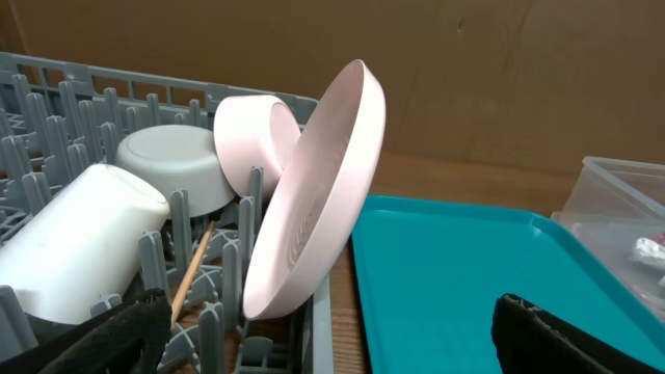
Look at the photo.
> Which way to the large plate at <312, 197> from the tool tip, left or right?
left
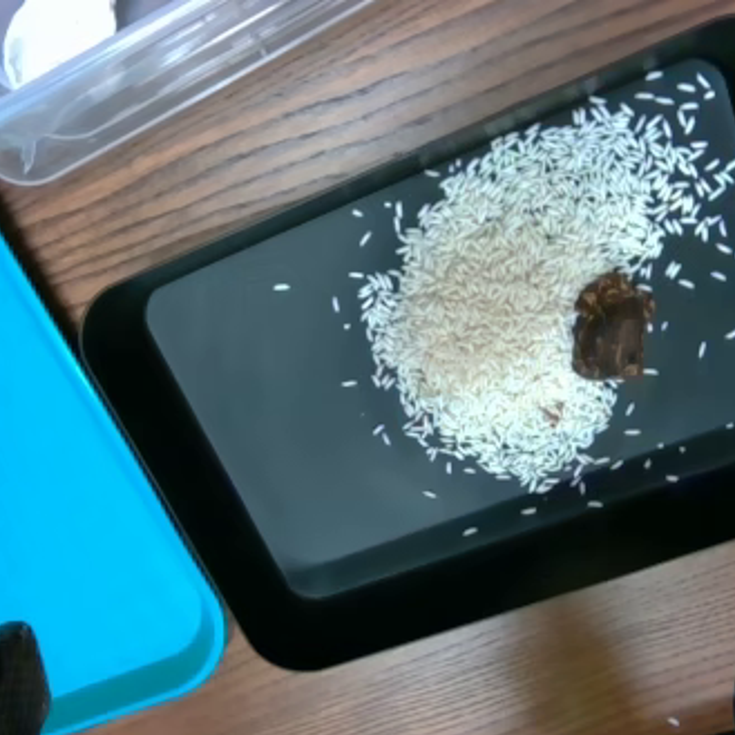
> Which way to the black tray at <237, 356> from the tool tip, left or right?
left
